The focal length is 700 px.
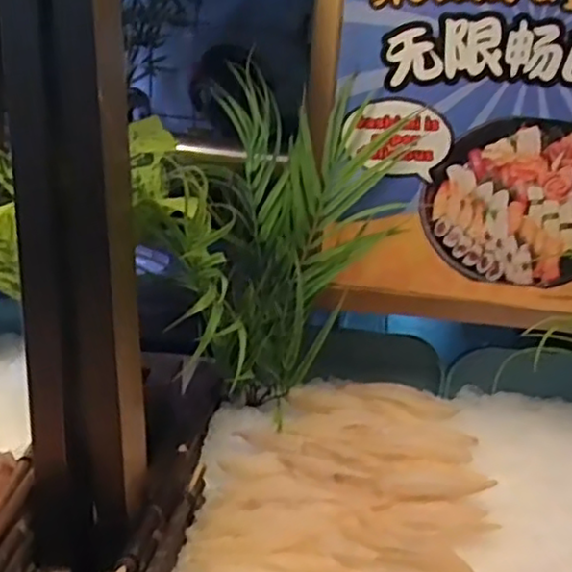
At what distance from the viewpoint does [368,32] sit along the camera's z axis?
0.624 metres

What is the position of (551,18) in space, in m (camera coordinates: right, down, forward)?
(0.230, -0.232, 0.595)

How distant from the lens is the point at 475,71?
0.618m

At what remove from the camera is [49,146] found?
0.457 metres

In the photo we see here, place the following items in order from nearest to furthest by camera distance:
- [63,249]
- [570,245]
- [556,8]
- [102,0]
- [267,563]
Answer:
1. [102,0]
2. [63,249]
3. [267,563]
4. [556,8]
5. [570,245]

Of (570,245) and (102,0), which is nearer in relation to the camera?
(102,0)

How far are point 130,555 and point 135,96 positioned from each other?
6.189 ft

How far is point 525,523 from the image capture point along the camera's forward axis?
589 millimetres

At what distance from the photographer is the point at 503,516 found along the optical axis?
58.9cm

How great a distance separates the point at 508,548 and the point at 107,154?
17.11 inches

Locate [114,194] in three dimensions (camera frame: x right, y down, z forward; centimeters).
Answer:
(-11.3, -6.1, 46.9)

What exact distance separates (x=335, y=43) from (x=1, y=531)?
48.2 cm

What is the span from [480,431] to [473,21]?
1.272 ft

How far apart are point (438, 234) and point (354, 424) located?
205 mm

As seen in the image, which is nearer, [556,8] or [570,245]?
[556,8]

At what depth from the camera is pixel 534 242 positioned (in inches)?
26.14

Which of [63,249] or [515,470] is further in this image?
[515,470]

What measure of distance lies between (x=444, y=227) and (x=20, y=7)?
1.354 ft

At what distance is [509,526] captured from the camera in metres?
0.584

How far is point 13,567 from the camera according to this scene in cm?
51.5

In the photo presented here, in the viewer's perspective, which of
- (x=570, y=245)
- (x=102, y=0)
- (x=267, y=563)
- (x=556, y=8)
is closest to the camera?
(x=102, y=0)

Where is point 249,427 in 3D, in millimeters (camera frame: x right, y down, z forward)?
(-35, 138, 684)

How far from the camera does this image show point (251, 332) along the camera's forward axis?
68.9cm
